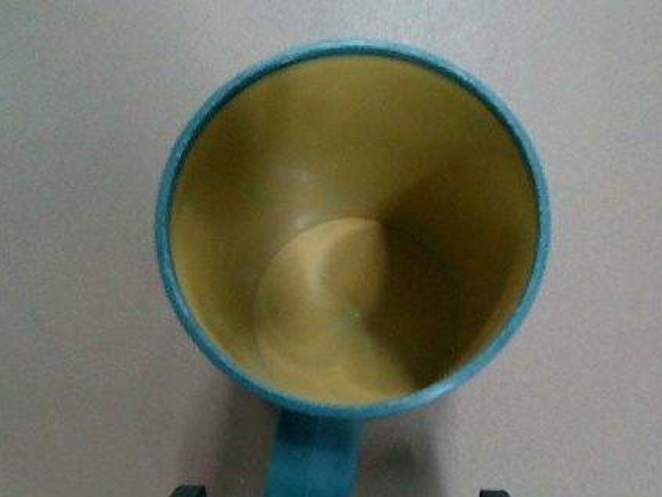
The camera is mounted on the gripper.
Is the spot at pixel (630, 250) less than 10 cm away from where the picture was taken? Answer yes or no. no
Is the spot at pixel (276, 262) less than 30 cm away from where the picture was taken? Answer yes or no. yes
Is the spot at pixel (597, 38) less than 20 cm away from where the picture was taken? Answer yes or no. no
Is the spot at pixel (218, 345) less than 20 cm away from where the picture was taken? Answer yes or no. yes
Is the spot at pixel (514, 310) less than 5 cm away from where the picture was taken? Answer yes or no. no
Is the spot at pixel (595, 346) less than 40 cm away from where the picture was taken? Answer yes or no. yes
